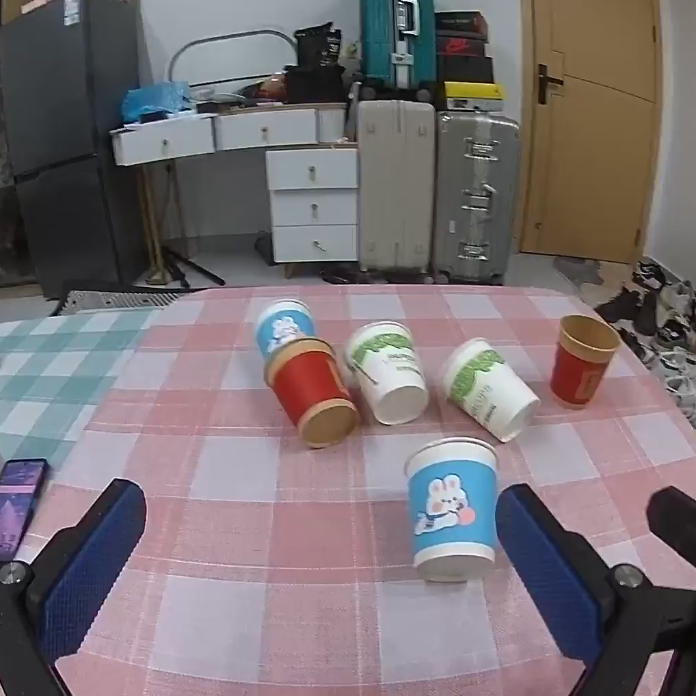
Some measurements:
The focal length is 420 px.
Suppose a hand passes sideways just in front of the lens, blocking the phone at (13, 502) later than the blue bunny cup at (450, 474). From which side, right or left, did it enter?
=> right
Would the phone have to shift left in the image to move horizontally toward the red cup at (301, 369)?
=> no
Towing the blue bunny cup at (450, 474) and the phone away from the lens together, is the blue bunny cup at (450, 474) the trailing one?
=> yes
Making a two-panel strip of the blue bunny cup at (450, 474) and the red cup at (301, 369) arranged as they are in the photo, which panel goes on the right, the blue bunny cup at (450, 474) or the red cup at (301, 369)?
=> the blue bunny cup
